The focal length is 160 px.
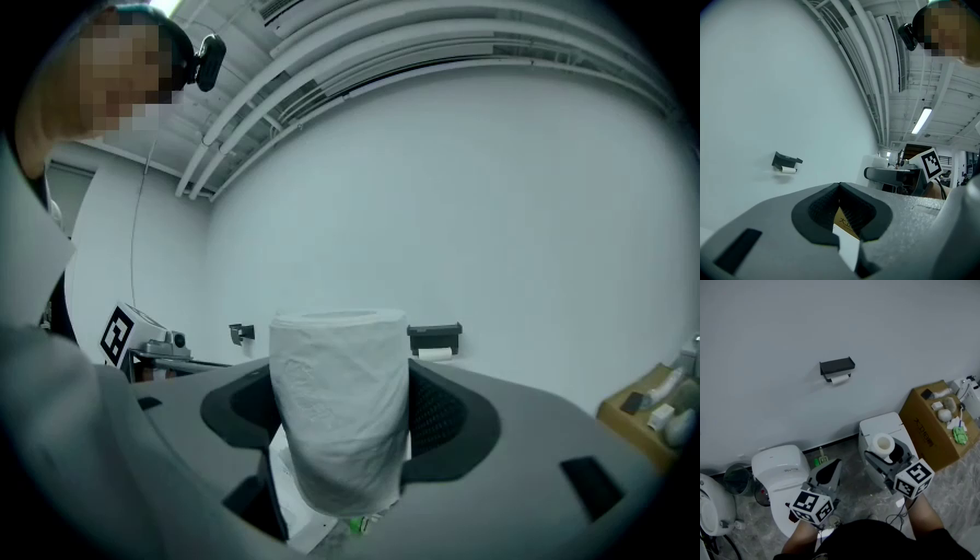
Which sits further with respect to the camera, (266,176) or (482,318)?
(266,176)

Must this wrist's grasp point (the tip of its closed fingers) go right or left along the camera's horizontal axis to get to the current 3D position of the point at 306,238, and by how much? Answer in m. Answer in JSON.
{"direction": "left", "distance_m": 0.232}

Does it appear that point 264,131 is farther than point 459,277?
Yes

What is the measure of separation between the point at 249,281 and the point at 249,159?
1185 millimetres

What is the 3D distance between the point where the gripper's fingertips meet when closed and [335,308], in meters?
0.649

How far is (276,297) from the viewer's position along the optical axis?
0.941 metres

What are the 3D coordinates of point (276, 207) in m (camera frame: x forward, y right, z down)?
(1.053, -0.510, -0.477)

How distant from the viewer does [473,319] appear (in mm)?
491

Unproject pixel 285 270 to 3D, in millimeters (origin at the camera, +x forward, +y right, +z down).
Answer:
(929, -376, -41)

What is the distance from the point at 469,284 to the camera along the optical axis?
51.3 cm

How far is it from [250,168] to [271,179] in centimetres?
58.8

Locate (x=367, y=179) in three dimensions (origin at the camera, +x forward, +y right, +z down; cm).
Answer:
(75.0, 8.8, -48.7)

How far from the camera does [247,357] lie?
1045mm

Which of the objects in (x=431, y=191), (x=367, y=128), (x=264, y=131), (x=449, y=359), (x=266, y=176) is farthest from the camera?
(x=264, y=131)

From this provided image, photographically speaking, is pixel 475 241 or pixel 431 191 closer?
pixel 475 241

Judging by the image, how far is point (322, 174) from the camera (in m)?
0.889

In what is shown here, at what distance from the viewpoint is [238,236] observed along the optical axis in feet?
4.147

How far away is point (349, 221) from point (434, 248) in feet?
1.323

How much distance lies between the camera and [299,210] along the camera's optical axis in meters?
0.938

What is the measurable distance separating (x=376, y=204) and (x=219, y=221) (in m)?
1.824

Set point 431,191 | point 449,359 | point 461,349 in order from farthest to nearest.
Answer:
point 431,191 → point 461,349 → point 449,359

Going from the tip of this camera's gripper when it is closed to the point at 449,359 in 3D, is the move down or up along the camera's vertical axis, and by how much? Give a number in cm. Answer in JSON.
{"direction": "down", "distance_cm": 20.3}

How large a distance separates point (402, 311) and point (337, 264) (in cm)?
36.0

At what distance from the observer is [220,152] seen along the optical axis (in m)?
1.071

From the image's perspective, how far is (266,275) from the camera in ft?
3.315

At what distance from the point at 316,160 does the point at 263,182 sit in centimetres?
59.6

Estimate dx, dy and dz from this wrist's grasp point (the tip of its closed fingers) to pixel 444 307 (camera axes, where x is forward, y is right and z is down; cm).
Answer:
(43.6, 35.0, 5.9)
